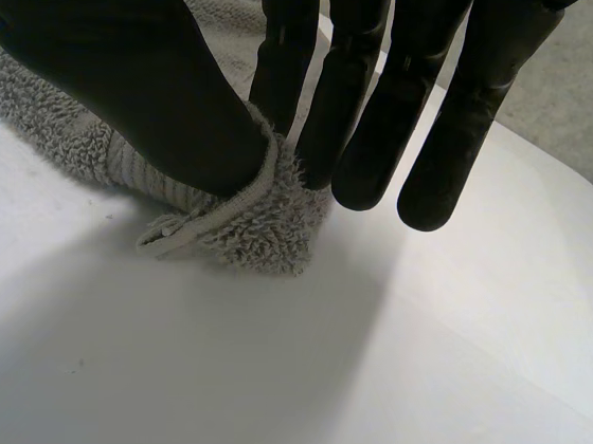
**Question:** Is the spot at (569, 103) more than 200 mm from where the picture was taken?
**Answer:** Yes.

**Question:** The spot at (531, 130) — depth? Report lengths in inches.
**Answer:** 24

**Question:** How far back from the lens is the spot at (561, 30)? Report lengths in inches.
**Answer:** 22

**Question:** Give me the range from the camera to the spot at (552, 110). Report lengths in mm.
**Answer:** 599

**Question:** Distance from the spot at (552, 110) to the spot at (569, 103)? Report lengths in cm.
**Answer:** 2

